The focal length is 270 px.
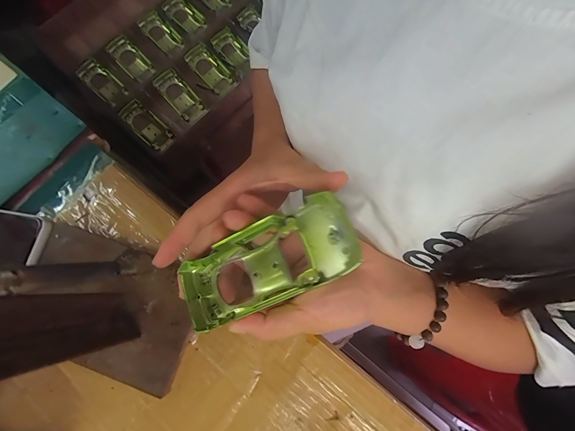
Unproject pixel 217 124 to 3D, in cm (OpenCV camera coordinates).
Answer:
(-14.3, -18.7, 56.0)

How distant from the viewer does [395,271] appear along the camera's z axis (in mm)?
210

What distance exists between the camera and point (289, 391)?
22.0 centimetres

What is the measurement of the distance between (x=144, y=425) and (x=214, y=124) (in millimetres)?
489

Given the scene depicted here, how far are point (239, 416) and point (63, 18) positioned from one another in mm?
839

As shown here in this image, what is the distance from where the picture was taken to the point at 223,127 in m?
0.58

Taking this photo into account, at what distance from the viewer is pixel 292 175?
0.657 feet

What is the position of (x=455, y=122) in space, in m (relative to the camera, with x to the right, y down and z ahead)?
(0.095, -0.053, 0.155)

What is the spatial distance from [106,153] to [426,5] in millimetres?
308

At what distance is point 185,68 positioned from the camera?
1.817 ft

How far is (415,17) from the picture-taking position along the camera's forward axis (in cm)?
14.7

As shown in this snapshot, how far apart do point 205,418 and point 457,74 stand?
0.29 metres

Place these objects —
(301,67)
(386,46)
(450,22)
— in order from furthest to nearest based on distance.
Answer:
(301,67) → (386,46) → (450,22)

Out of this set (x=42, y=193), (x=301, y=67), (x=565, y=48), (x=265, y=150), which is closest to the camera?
(x=565, y=48)

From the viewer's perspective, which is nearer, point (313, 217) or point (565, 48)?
point (565, 48)

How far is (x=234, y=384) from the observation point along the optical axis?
222 mm

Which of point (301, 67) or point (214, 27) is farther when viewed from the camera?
point (214, 27)

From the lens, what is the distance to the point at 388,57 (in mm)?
162

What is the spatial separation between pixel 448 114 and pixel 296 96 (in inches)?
4.40

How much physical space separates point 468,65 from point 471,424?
1.05 meters

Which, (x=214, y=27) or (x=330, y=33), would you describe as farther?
(x=214, y=27)

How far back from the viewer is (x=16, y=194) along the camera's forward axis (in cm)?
27.2

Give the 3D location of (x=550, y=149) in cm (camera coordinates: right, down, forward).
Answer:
(12.6, -3.2, 13.1)
